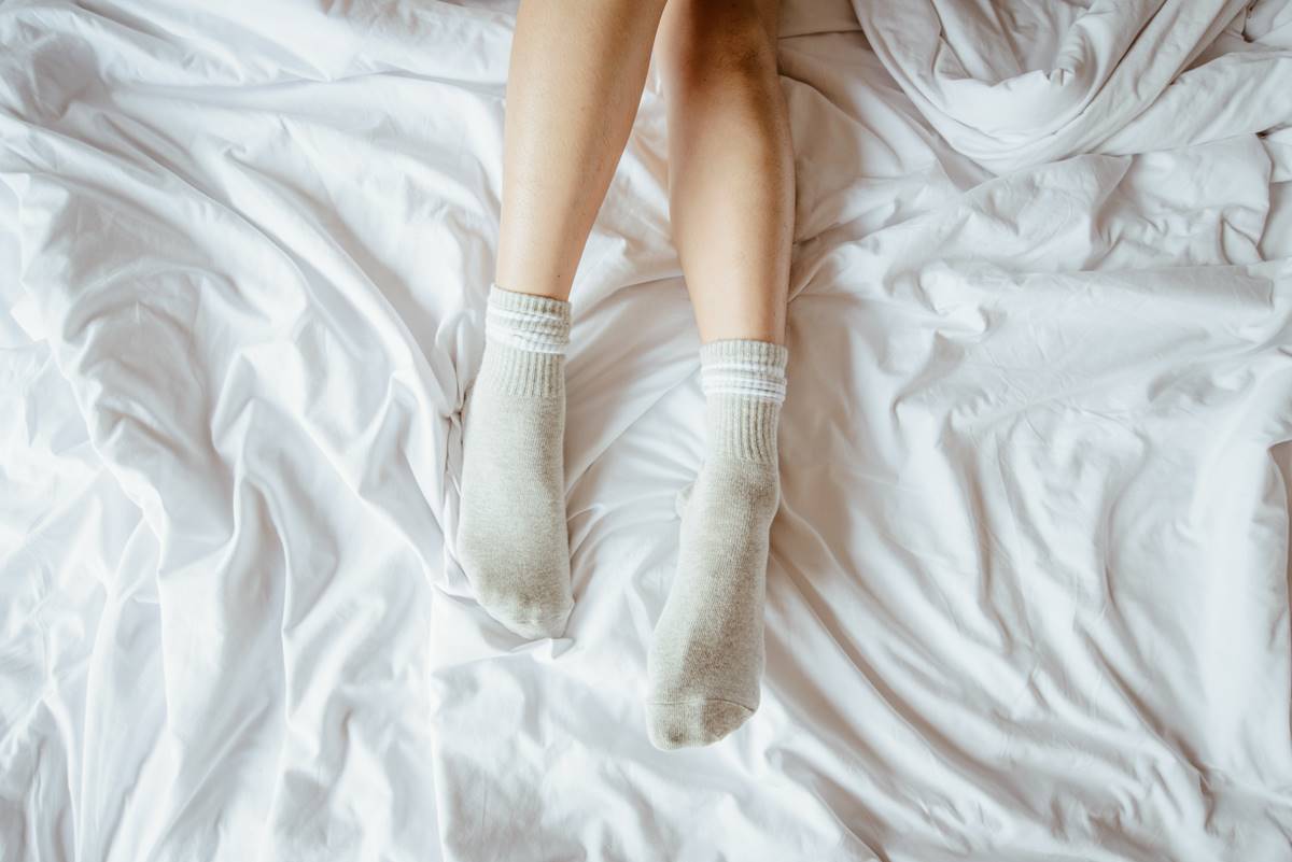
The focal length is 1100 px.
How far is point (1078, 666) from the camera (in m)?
0.914
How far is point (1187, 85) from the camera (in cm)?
103.2
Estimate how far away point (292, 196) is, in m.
1.006
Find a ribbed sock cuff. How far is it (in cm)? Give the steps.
Location: (743, 396)
Opposite edges: (742, 338), (745, 460)
Size in the image = √((745 − 742)² + (460 − 338)²) = 122 px
Real size ≈ 10.2 cm
Distance = focal length × real size ÷ size in the image = 1100 × 10.2 ÷ 122 = 92.0 cm
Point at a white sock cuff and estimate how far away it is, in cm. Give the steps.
Location: (744, 369)
Opposite edges: (700, 363), (784, 373)
Size in the image = √((784 − 700)² + (373 − 363)²) = 85 px
Real size ≈ 7.1 cm
Distance = focal length × real size ÷ size in the image = 1100 × 7.1 ÷ 85 = 91.9 cm
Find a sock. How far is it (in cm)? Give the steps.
Location: (719, 555)
Opposite edges: (692, 745), (755, 342)
Size in the image = √((755 − 692)² + (745 − 342)²) = 408 px
Real size ≈ 33.2 cm
Distance = focal length × real size ÷ size in the image = 1100 × 33.2 ÷ 408 = 89.5 cm
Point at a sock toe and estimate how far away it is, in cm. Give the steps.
Location: (692, 723)
Opposite edges: (646, 728), (752, 714)
Size in the image = √((752 − 646)² + (728 − 714)²) = 107 px
Real size ≈ 8.3 cm
Distance = focal length × real size ÷ size in the image = 1100 × 8.3 ÷ 107 = 85.3 cm
